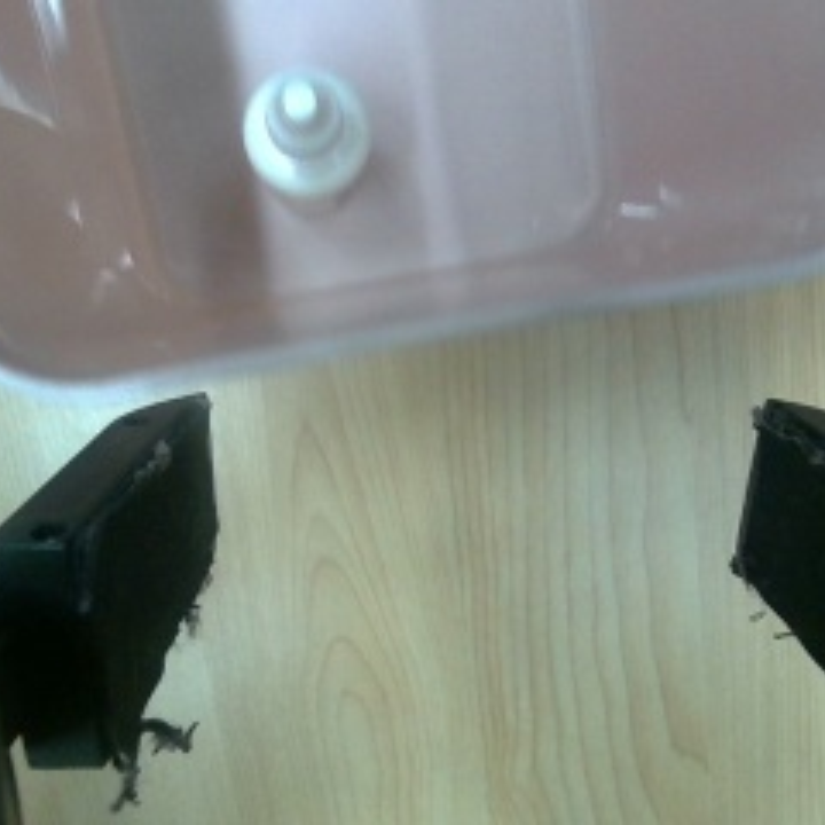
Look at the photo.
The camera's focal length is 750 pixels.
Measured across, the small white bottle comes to 3.8 cm.
